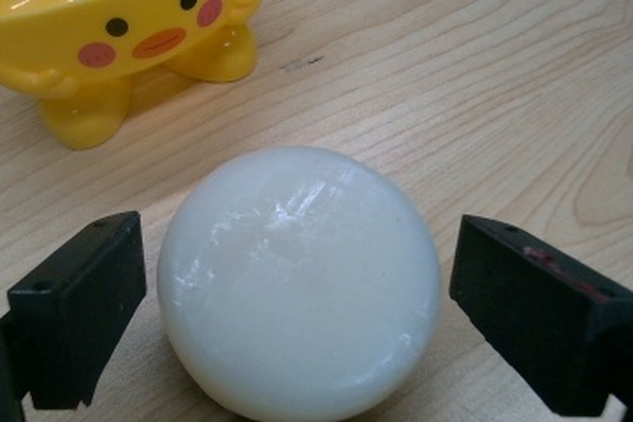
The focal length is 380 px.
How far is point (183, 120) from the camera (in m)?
0.148
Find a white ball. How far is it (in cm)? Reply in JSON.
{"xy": [298, 271], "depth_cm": 8.2}
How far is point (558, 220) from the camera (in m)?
0.127
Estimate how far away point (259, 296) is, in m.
0.081
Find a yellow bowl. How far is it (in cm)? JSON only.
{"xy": [62, 48], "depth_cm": 10.1}
